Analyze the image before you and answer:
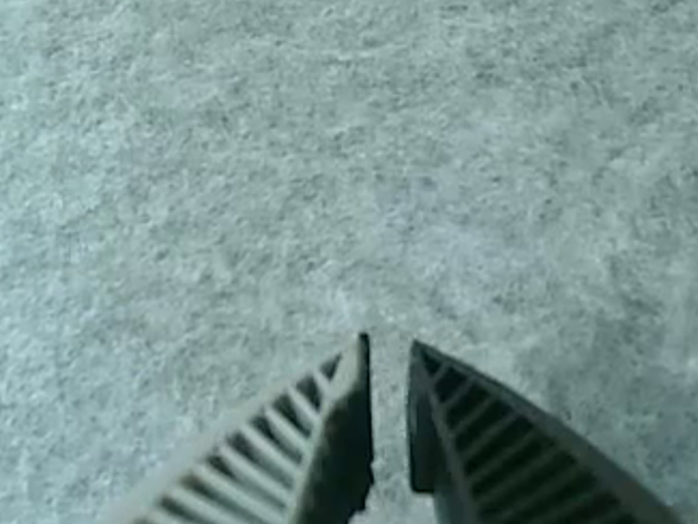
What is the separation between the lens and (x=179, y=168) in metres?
0.247

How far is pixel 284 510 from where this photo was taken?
0.323 ft

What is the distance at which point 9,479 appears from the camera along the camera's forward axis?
0.223 meters

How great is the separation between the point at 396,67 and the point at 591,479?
15.5 centimetres

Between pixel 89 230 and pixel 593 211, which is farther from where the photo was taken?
pixel 89 230

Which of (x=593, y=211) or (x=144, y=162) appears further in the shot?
(x=144, y=162)

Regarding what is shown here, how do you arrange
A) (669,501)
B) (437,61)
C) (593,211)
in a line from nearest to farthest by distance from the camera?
(669,501) → (593,211) → (437,61)

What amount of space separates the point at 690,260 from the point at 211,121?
0.126m

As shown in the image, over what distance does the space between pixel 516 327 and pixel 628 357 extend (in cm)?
2.3

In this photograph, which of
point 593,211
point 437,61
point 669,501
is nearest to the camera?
point 669,501

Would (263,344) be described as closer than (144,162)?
Yes

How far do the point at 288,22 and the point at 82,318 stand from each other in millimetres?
91

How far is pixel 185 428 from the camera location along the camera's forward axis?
212mm

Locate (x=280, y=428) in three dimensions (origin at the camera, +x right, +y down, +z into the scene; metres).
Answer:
(-0.008, 0.019, 0.112)

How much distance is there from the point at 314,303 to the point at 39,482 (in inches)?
2.72

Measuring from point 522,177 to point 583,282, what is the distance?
0.096 ft

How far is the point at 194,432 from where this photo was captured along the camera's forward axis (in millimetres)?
211

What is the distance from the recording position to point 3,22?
0.979ft

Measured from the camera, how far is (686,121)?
20.0 cm

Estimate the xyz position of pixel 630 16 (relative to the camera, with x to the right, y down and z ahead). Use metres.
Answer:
(0.065, -0.057, 0.217)

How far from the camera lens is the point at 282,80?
24.8 cm

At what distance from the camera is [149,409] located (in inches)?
8.58

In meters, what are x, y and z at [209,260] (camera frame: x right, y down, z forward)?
(-0.032, 0.000, 0.230)
